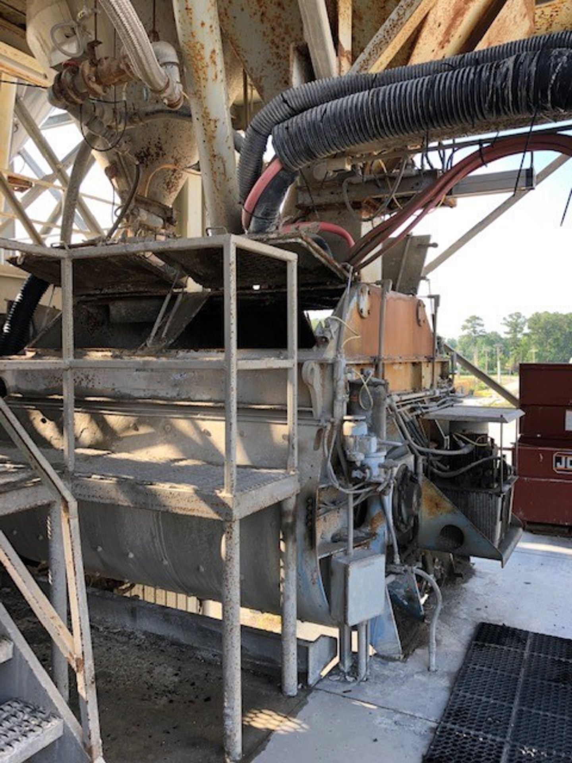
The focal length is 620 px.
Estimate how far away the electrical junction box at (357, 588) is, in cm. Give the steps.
Edges: (356, 550), (356, 625)
Actual size ≈ 34.9 cm
Size in pixels = 625 − 550 = 75 px
Distance = focal length × actual size / size in pixels = 620 × 34.9 / 75 = 288.5 cm
